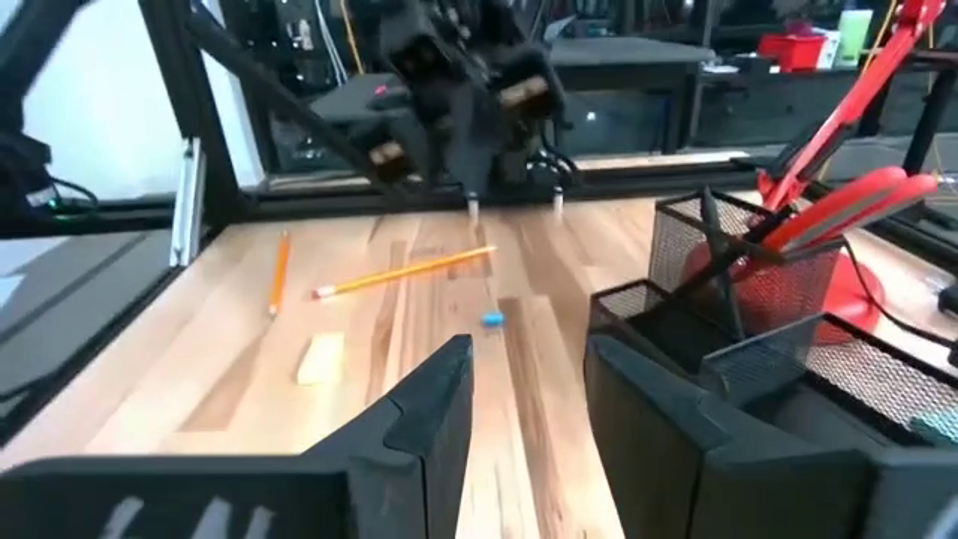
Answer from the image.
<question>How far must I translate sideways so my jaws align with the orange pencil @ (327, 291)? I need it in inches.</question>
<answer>6.2 left</answer>
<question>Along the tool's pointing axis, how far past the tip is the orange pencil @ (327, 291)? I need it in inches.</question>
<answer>12.2</answer>
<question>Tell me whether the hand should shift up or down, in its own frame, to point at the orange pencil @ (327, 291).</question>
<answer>down</answer>
